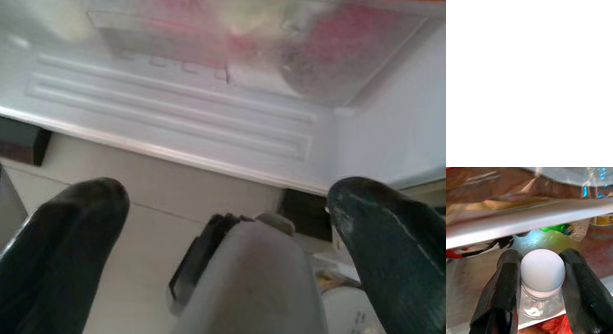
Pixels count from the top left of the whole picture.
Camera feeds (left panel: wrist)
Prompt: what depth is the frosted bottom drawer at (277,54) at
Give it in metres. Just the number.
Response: 0.367

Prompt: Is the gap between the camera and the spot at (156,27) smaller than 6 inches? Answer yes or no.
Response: No.

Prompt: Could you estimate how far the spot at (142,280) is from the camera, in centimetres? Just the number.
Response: 53.2

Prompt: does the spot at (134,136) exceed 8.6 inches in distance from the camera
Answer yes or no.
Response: Yes.

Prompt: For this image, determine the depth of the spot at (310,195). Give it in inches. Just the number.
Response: 19.5

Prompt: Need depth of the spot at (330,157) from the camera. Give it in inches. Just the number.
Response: 17.8

